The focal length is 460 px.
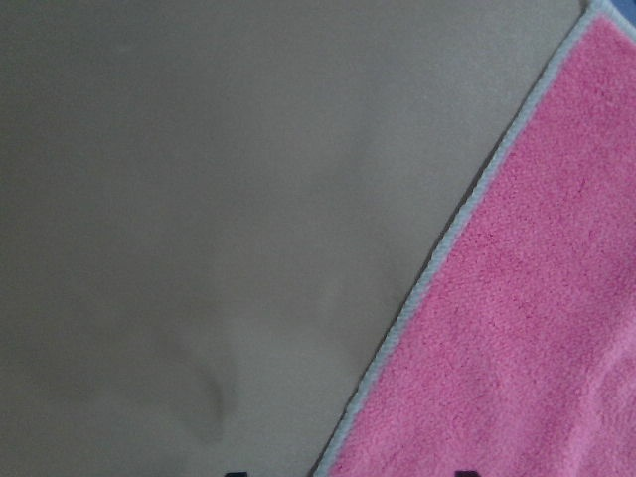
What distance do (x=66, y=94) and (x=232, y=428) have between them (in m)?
0.138

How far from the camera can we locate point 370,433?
193 mm

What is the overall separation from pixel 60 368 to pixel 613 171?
0.245 meters

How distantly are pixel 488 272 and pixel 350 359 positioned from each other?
0.070 metres

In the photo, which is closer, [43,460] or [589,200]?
[43,460]

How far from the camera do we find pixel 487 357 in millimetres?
201

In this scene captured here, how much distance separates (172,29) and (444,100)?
0.110 m

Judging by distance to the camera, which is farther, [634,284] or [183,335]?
[634,284]

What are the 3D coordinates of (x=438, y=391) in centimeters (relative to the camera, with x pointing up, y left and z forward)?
(-6.5, -5.2, 19.8)

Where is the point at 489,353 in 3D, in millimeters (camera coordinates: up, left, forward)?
(-49, -75, 201)

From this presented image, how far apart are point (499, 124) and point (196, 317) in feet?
0.488

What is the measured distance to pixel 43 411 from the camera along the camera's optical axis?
6.57 inches

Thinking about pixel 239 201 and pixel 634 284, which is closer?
pixel 239 201

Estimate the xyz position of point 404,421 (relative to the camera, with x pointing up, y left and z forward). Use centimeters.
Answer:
(-7.7, -3.7, 19.6)

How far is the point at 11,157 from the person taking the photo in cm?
15.9

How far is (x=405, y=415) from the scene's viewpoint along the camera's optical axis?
7.70 inches

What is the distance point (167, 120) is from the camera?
16.9 centimetres

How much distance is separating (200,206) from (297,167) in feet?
0.132

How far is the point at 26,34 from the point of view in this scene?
0.157m

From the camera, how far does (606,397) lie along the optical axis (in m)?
0.215

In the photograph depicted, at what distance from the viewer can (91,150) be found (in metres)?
0.165
